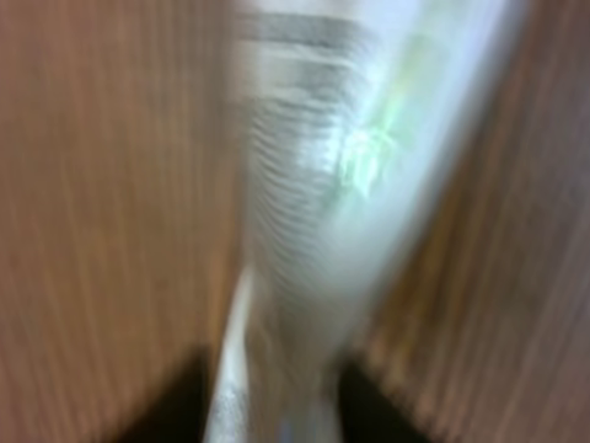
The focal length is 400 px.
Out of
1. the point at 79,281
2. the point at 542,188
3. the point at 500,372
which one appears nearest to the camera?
the point at 542,188

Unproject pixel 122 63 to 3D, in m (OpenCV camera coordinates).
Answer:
(-0.056, -0.051, 0.125)

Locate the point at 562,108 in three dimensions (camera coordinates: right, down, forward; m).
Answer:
(0.066, -0.028, 0.102)

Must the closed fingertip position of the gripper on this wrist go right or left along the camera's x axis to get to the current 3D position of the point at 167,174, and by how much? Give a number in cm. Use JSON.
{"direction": "left", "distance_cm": 3.8}

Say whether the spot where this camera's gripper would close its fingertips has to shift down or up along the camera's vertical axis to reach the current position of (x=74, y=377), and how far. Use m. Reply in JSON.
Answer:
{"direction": "down", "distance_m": 0.041}

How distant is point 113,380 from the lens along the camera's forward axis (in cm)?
17.9

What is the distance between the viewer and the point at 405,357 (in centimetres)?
13.7

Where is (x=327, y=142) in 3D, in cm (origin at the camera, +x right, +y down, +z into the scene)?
(0.9, -2.3, 11.6)

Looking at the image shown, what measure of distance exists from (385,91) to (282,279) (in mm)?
68

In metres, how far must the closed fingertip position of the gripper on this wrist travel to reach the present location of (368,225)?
0.052

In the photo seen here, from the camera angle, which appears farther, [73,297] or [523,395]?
[73,297]

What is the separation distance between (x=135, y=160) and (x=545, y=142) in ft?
0.405

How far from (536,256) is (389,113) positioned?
2.26 inches

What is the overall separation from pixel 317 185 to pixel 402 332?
0.057 m

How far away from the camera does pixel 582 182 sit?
106mm

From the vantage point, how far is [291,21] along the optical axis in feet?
0.356

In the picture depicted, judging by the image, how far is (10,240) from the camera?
0.541ft

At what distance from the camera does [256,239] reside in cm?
13.4

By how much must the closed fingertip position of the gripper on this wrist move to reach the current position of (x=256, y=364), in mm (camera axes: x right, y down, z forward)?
(-9, 21, 58)

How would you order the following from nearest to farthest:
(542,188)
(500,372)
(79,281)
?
(542,188) < (500,372) < (79,281)

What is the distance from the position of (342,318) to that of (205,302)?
5.2 cm

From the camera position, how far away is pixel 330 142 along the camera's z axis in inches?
4.58

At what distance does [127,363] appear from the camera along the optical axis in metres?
0.172

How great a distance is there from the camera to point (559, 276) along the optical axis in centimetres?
11.5

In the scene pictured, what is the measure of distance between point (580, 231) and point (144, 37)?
13.7 cm

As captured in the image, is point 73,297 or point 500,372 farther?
point 73,297

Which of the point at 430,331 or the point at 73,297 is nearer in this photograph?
the point at 430,331
